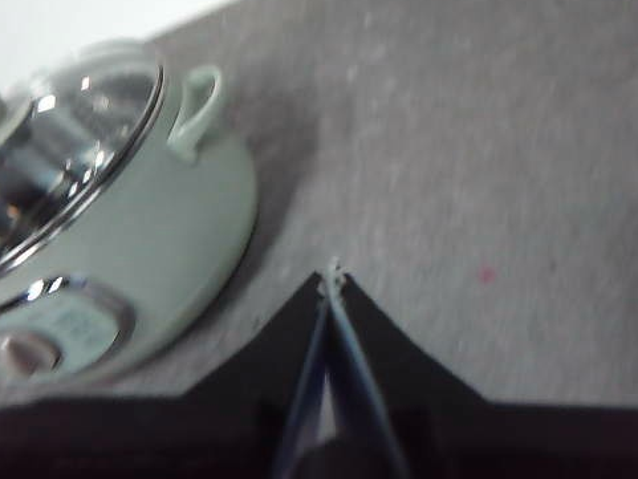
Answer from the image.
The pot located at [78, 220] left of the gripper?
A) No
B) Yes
B
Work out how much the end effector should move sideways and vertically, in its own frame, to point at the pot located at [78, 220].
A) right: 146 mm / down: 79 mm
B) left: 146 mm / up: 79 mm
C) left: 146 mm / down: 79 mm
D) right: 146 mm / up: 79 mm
C
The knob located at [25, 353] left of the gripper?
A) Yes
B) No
A
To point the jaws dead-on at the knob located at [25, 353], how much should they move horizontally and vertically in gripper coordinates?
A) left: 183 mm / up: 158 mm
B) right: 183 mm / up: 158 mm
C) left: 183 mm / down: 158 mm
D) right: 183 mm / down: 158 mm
C
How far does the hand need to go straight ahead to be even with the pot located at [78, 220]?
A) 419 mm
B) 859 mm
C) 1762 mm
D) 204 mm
D
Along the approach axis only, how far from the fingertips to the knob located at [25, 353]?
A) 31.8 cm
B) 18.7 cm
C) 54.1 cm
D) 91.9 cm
B
